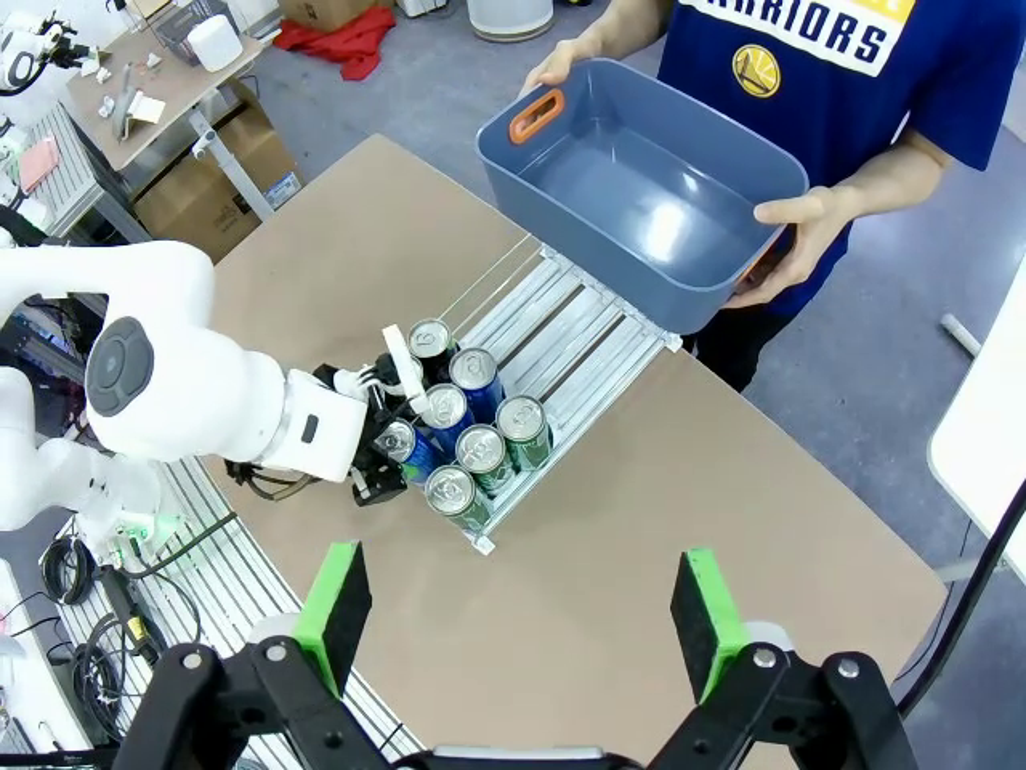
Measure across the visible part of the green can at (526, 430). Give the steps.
Actual span: about 4.6 cm
Edge pixels: (506, 441), (546, 421)
Span in pixels = sqrt((546 - 506)^2 + (441 - 421)^2) = 45 px
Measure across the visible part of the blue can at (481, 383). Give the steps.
Actual span: about 4.2 cm
Edge pixels: (465, 394), (498, 373)
Span in pixels = sqrt((498 - 465)^2 + (394 - 373)^2) = 39 px
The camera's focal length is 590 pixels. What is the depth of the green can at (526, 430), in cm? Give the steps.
Depth = focal length * actual span / span in pixels = 590 * 4.6 / 45 = 60.3 cm
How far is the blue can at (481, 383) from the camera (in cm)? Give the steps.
Depth = focal length * actual span / span in pixels = 590 * 4.2 / 39 = 63.5 cm
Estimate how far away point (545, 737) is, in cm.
60.5
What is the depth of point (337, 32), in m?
2.40
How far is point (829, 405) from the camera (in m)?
1.58
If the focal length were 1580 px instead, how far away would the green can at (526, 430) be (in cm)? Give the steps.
Depth = focal length * actual span / span in pixels = 1580 * 4.6 / 45 = 161.5 cm
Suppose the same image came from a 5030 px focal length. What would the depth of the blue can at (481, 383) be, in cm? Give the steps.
Depth = focal length * actual span / span in pixels = 5030 * 4.2 / 39 = 541.7 cm
